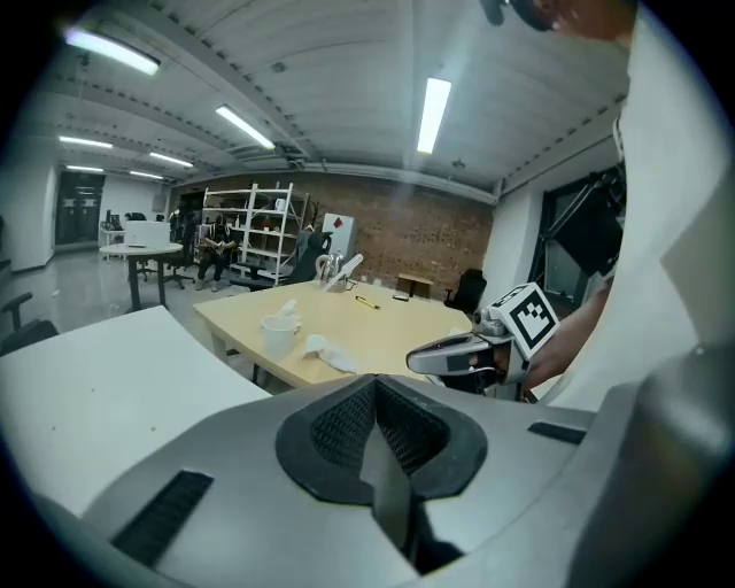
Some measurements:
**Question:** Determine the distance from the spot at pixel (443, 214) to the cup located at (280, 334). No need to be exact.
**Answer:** 3.7 m.

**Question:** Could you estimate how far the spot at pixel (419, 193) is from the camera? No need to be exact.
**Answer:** 3.2 m.

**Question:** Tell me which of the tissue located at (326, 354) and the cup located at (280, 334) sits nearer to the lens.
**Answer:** The cup.

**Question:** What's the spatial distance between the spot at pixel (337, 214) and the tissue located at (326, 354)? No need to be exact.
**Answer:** 3.6 m.

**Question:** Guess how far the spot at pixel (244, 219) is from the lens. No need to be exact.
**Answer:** 3.2 m.

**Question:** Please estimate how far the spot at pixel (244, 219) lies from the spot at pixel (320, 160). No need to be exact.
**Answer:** 2.2 m.

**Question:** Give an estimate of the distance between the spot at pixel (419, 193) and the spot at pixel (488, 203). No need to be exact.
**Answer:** 1.4 m.

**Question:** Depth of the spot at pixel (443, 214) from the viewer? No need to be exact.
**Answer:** 3.2 m.

